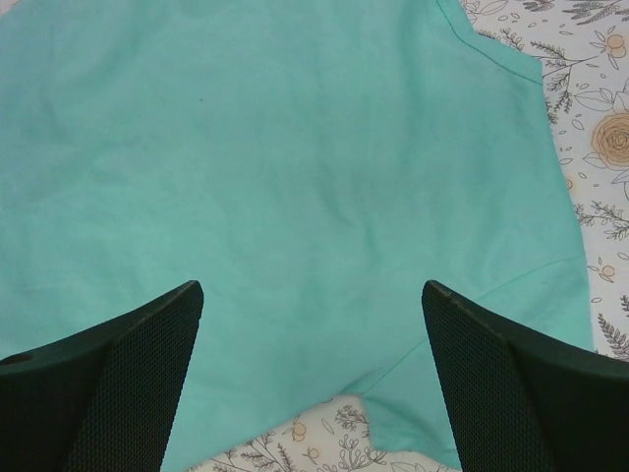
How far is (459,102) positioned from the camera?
28.7 centimetres

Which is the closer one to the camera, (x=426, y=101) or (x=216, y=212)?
(x=426, y=101)

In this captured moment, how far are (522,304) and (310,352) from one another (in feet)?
0.51

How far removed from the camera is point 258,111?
0.31 m

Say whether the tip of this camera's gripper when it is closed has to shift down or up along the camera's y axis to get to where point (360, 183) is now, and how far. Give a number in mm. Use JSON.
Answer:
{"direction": "up", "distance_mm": 63}

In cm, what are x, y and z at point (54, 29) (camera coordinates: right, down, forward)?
(-24.2, -19.6, 35.5)

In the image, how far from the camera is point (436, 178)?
0.938 ft

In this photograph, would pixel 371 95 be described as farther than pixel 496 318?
Yes

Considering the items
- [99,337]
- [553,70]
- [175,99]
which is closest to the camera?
[99,337]

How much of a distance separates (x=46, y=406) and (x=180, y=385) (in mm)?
65

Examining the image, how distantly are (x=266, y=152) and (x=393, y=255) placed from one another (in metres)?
0.13

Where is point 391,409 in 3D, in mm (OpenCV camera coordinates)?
(56, 122, 278)

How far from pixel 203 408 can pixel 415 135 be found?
267 mm

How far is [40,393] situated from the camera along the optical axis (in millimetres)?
63

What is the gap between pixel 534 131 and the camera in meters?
0.28

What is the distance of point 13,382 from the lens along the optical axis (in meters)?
0.06

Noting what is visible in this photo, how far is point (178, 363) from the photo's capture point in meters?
0.12

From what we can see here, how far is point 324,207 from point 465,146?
0.11 m

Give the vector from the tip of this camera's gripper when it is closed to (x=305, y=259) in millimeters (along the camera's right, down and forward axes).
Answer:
(-6, -5, 149)

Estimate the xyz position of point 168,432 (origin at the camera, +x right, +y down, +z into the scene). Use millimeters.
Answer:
(-45, 58, 117)

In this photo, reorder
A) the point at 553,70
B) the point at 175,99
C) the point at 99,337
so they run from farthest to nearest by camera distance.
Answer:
1. the point at 175,99
2. the point at 553,70
3. the point at 99,337

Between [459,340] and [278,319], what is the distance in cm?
20.1

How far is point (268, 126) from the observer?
312 millimetres

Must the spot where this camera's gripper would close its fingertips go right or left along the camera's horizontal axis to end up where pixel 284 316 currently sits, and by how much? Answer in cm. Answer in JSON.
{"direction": "left", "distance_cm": 2.2}

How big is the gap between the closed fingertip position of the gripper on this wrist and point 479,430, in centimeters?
7.3

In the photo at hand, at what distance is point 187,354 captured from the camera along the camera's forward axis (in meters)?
0.13

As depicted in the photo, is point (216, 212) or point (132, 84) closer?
point (216, 212)
